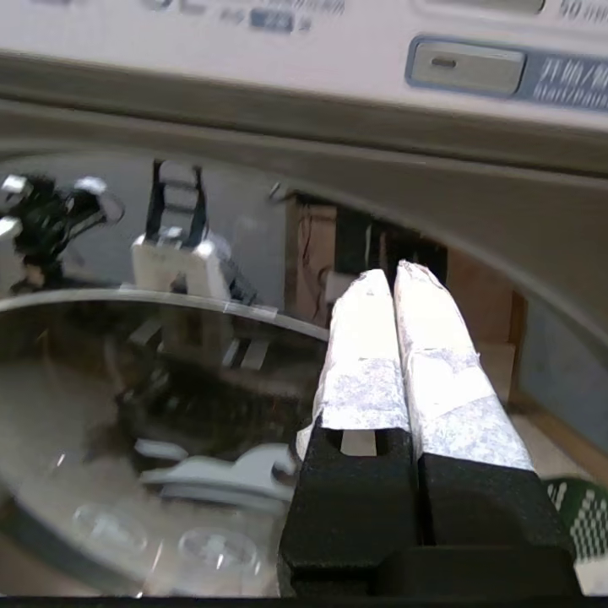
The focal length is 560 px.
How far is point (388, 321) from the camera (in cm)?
10.8
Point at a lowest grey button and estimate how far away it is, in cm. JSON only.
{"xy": [458, 66], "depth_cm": 15.0}
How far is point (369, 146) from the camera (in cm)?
16.4
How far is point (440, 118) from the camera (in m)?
0.158
